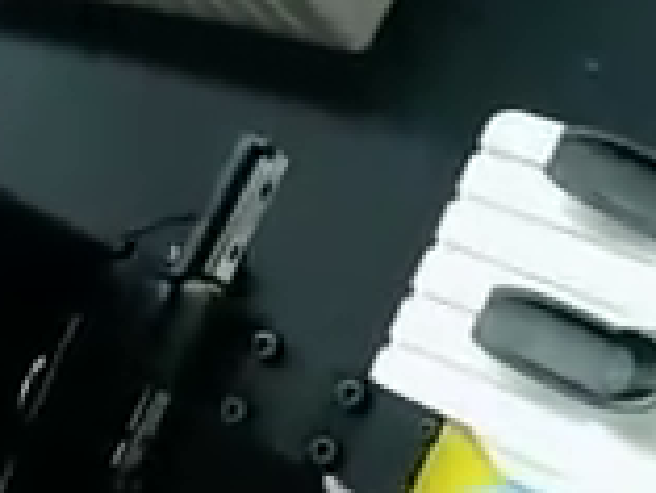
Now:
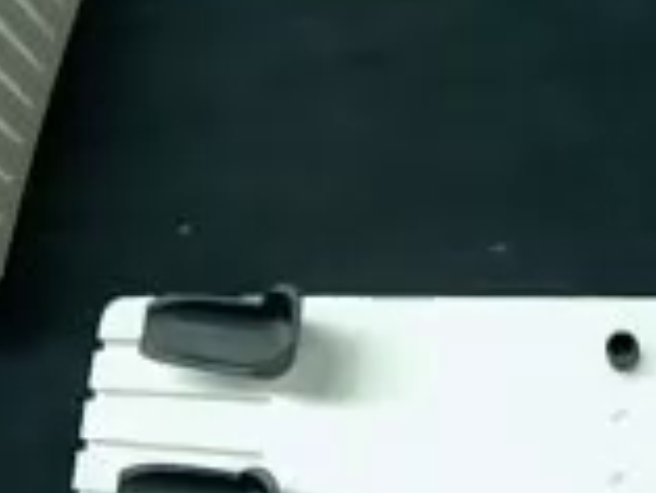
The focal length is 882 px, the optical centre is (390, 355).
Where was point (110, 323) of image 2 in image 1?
[500, 134]
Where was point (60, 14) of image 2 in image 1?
out of view
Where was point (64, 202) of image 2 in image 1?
out of view
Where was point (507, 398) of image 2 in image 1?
out of view
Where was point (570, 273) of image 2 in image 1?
out of view
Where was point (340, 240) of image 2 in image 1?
out of view
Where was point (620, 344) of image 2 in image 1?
out of view
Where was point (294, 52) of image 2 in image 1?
out of view
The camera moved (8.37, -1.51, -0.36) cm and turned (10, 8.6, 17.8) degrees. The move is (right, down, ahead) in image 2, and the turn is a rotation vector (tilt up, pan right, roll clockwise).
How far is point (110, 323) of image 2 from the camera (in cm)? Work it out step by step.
In image 1: (500, 134)
Lens distortion: too large to triangulate
Depth by eye ≈ 33.7 cm
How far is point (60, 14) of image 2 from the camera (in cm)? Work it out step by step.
In image 1: out of view, so can't triangulate
Depth by eye ≈ 40.3 cm
